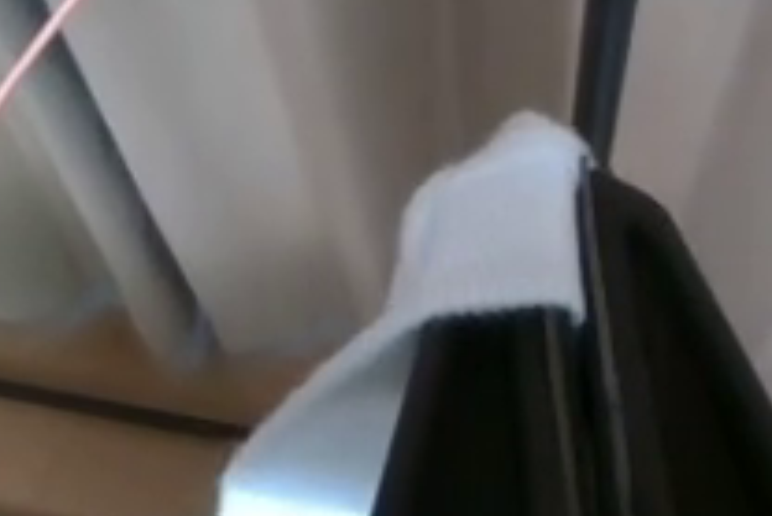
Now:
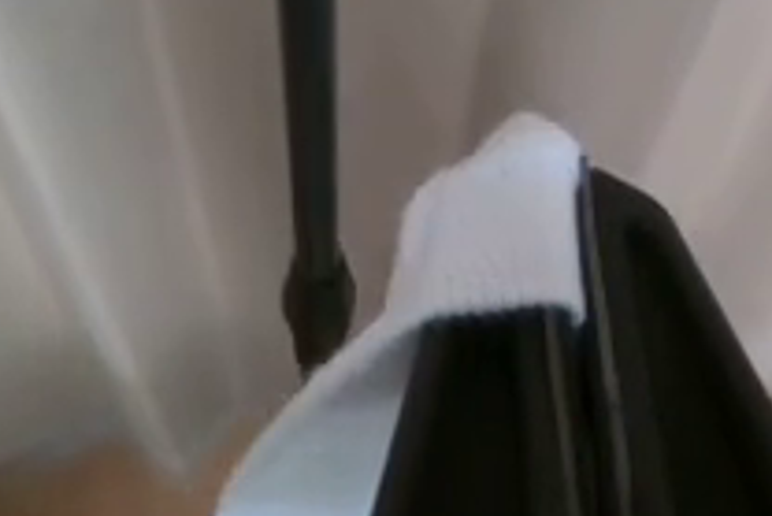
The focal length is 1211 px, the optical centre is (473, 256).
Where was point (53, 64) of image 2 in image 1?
out of view
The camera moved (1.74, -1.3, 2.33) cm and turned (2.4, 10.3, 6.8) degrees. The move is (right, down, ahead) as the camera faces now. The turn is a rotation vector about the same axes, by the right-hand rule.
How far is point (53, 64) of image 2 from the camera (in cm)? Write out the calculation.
In image 1: out of view, so can't triangulate
Estimated depth ≈ 73.0 cm
